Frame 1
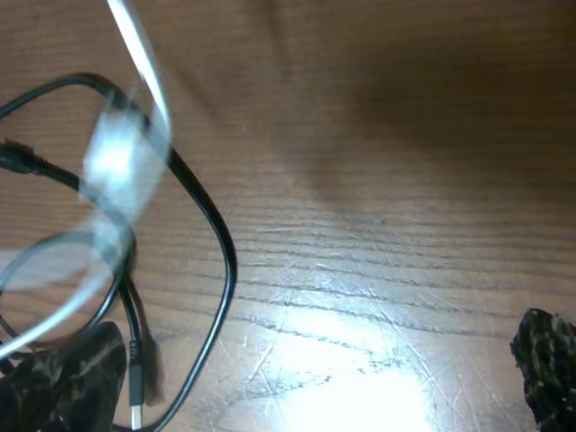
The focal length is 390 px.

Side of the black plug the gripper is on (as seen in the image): right
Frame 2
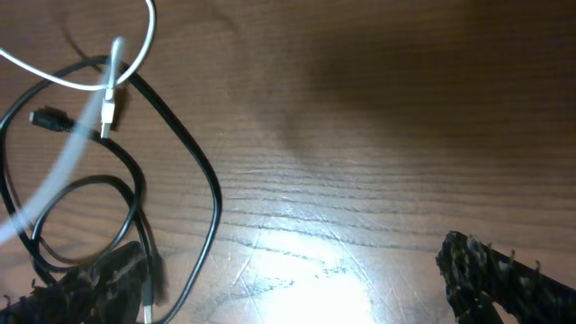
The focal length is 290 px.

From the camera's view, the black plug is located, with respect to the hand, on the left.
